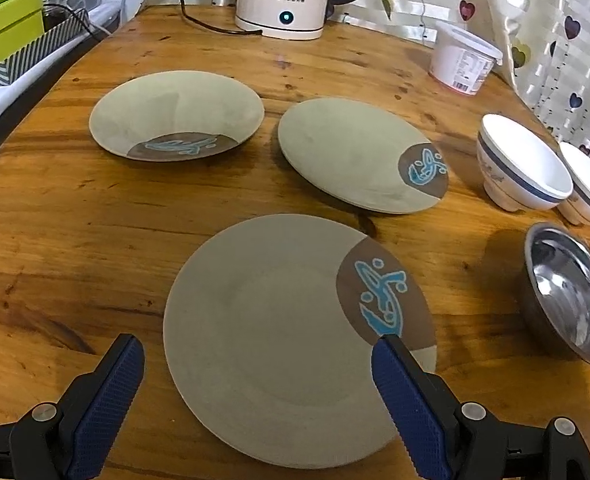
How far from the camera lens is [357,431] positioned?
0.498 ft

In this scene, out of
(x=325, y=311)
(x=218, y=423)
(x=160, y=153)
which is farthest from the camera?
(x=160, y=153)

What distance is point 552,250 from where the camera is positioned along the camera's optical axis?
0.810 ft

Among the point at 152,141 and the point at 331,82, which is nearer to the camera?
the point at 152,141

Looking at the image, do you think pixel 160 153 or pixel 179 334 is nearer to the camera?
pixel 179 334

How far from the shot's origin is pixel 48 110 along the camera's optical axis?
0.913 ft

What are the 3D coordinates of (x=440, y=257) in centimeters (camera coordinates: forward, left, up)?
(24.7, -10.8, -1.3)

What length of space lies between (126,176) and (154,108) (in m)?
0.08

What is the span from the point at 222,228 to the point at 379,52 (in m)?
0.47

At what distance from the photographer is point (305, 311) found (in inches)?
7.72

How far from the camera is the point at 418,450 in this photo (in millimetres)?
77

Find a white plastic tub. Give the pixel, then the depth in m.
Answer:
(464, 58), 0.431 m

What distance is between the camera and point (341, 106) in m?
0.32

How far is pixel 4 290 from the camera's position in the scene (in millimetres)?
163

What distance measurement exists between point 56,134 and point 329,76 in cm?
31.8

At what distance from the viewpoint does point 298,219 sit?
225 millimetres

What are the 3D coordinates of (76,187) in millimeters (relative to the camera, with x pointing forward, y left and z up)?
(224, 160, 40)

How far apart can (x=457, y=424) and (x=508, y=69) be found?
0.79 m

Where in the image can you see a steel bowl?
(567, 291)
